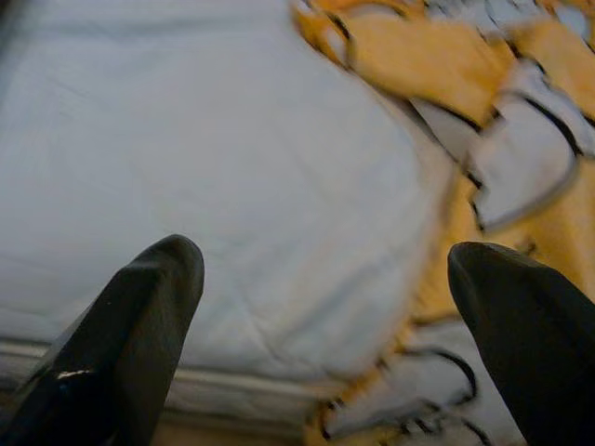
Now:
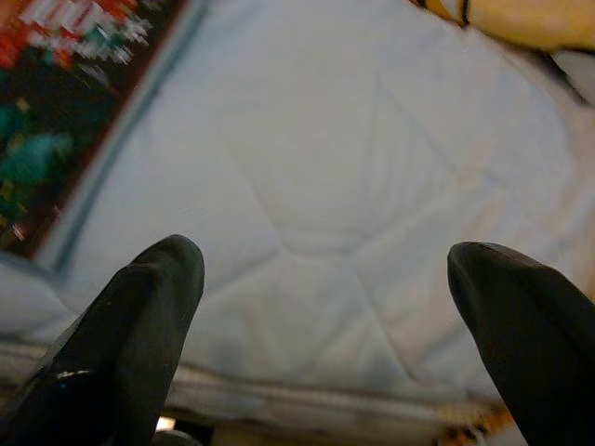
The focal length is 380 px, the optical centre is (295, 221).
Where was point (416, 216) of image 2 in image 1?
[285, 229]
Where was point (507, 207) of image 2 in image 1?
[360, 223]
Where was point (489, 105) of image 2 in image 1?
[358, 139]
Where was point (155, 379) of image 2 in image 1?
on the gripper
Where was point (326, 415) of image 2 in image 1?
[211, 392]
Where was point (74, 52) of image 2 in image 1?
out of view
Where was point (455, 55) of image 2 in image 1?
[336, 96]
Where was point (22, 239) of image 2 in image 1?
out of view
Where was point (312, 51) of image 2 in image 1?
[213, 88]
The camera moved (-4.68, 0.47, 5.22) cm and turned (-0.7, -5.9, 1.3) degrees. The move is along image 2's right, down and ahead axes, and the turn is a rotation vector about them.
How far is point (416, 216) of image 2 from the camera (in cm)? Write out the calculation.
Same point in image 1: (285, 229)
Lens distortion: small
With the camera's turn undone = (285, 229) rotated by (0.7, 5.9, -1.3) degrees = (324, 224)
Disparity in x = 324 − 416 = -92 px
Pixels from centre = 324 − 295 = 29 px
Depth = (focal length × move right − pixels from centre × move ahead) / disparity = (380 × (-4.68) − 29 × 5.22) / (-92) = (-1778.4 − 151.38) / (-92) = -1929.78 / (-92) = 21.0 cm
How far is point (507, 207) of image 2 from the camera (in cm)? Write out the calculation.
Same point in image 1: (360, 223)
Lens distortion: small
With the camera's turn undone = (360, 223) rotated by (0.7, 5.9, -1.3) degrees = (401, 216)
Disparity in x = 401 − 507 = -106 px
Pixels from centre = 401 − 295 = 106 px
Depth = (focal length × move right − pixels from centre × move ahead) / disparity = (380 × (-4.68) − 106 × 5.22) / (-106) = (-1778.4 − 553.32) / (-106) = -2331.72 / (-106) = 22.0 cm
